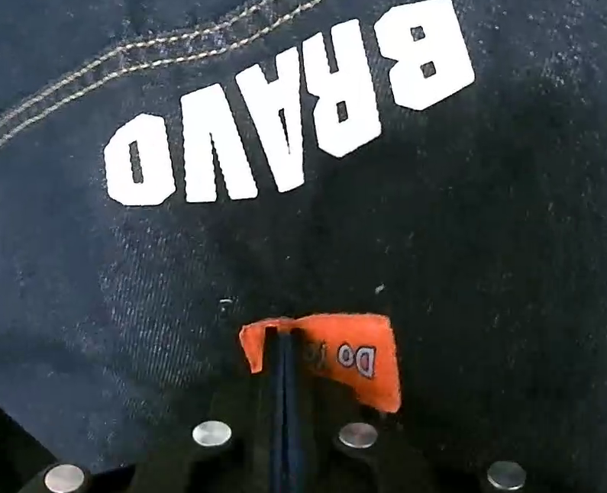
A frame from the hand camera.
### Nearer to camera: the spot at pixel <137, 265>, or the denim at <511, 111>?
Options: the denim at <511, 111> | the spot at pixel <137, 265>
the denim at <511, 111>

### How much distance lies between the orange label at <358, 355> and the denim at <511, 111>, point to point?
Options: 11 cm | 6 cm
6 cm

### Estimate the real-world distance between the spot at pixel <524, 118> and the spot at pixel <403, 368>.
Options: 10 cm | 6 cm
6 cm

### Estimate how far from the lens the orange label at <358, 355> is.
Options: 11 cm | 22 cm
11 cm

